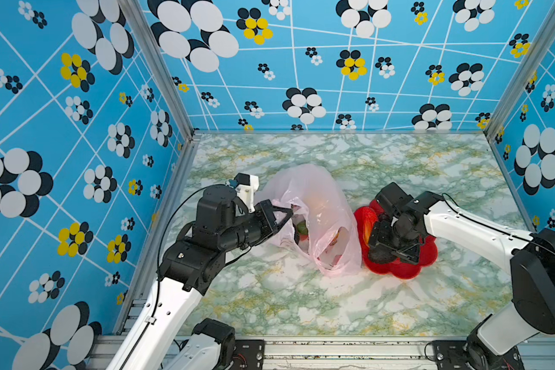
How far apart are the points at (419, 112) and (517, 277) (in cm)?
83.1
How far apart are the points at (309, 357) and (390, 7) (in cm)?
95.8
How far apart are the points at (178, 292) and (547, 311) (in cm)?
53.0
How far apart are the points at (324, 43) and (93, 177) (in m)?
0.732
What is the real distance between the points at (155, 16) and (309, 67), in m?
0.476
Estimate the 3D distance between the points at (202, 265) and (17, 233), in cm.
37.9
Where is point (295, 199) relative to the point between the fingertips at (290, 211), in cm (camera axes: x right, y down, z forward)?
0.5, -1.8, 6.8
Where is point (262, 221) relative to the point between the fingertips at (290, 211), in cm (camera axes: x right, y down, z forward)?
-4.8, 0.5, -9.1
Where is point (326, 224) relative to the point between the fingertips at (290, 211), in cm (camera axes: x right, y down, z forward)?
8.2, 5.3, 12.0
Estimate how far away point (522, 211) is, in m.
1.054
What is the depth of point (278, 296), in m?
0.846
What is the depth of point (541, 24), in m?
0.928
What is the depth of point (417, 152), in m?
1.167
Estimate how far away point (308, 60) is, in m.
1.039
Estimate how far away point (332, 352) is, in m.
0.770
